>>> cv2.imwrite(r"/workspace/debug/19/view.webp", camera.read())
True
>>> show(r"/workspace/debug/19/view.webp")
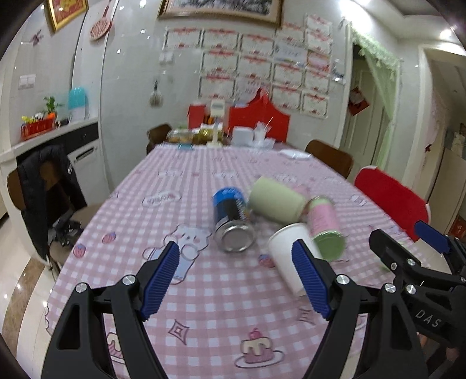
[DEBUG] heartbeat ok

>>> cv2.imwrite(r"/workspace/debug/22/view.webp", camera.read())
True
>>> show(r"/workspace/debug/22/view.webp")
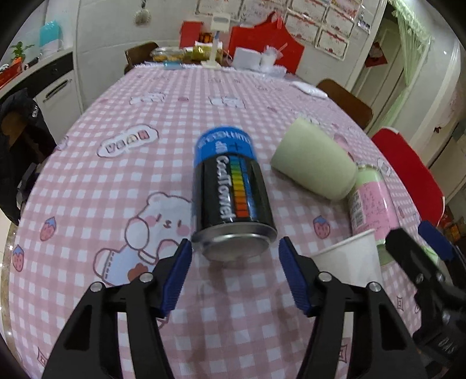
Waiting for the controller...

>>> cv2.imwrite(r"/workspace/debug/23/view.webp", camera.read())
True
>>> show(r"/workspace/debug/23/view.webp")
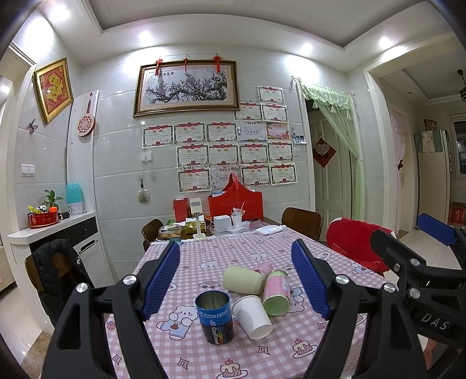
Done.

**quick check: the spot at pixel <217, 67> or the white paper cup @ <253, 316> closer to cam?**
The white paper cup @ <253, 316>

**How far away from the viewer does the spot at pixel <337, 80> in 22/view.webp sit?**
109.8 centimetres

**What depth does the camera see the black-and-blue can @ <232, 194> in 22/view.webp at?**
12.0 centimetres

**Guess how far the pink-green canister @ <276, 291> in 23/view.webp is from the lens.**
36.7 centimetres

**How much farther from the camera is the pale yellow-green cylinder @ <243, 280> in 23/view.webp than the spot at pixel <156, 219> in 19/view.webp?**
11.5 centimetres

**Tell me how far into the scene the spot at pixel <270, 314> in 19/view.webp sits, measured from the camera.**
18.7 centimetres

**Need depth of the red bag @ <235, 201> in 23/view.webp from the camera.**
137.3 centimetres

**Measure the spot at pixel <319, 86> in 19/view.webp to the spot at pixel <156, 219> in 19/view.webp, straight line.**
158.0 centimetres

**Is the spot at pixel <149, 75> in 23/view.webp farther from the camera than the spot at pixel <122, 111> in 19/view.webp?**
Yes

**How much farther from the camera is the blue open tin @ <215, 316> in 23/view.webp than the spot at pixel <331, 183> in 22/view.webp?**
6.9 centimetres

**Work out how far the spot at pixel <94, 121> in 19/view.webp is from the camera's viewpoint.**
105.4 centimetres

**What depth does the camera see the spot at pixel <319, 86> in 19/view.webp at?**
124.3 centimetres

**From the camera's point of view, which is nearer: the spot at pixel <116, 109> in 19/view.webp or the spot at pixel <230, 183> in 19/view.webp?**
The spot at pixel <230, 183> in 19/view.webp

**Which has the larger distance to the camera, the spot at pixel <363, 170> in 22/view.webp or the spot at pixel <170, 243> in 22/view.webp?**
The spot at pixel <363, 170> in 22/view.webp

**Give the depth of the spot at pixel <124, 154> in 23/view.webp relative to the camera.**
136.8 centimetres

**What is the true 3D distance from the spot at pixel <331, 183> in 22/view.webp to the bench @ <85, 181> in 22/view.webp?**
30.0 centimetres

